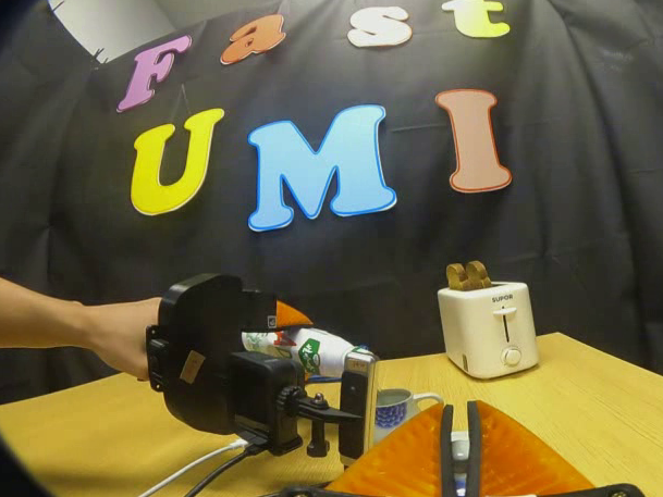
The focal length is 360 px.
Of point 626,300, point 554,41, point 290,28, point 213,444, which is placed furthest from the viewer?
point 290,28

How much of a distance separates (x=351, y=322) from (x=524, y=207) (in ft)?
1.67

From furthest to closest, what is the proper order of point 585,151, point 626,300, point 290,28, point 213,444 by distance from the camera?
point 290,28, point 585,151, point 626,300, point 213,444

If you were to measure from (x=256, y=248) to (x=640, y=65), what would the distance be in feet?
3.34

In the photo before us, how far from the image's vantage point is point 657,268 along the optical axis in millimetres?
423

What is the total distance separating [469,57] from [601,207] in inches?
24.30

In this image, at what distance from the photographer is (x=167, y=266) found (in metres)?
0.88

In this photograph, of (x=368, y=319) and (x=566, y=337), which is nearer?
(x=566, y=337)

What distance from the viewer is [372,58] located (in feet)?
2.83

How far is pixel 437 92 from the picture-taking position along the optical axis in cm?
79.7

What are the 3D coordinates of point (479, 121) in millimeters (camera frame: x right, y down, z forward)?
(349, -372, 758)

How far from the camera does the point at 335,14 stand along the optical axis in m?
0.94

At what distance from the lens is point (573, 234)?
2.062 ft

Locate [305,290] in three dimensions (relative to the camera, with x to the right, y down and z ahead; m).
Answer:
(-0.063, 0.109, 0.797)

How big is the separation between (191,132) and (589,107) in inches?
42.23

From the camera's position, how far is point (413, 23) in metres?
0.87

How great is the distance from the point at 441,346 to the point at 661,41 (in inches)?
37.59

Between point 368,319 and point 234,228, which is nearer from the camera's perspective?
point 368,319

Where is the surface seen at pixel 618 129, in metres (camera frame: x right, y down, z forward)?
(0.593, -0.313, 0.516)

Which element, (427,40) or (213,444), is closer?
(213,444)

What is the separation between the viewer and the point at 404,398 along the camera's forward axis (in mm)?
346

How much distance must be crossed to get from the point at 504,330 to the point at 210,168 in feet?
2.71

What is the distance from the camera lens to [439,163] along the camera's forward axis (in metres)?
0.76
